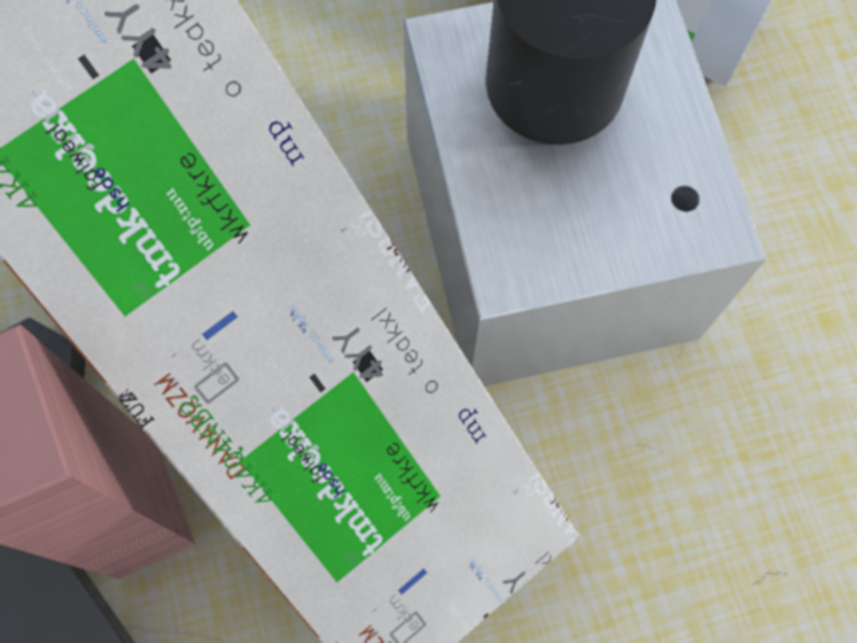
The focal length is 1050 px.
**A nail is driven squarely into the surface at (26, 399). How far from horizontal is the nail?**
90 degrees

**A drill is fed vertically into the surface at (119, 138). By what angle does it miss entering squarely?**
39 degrees

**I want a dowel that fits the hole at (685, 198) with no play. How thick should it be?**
0.7 cm

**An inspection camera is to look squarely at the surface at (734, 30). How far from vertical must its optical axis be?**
56 degrees

